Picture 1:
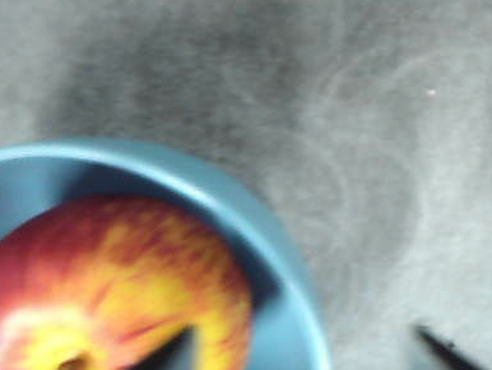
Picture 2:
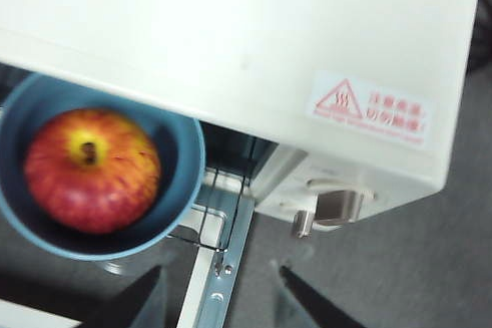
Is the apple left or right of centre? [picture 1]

Left.

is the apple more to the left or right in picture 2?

Left.

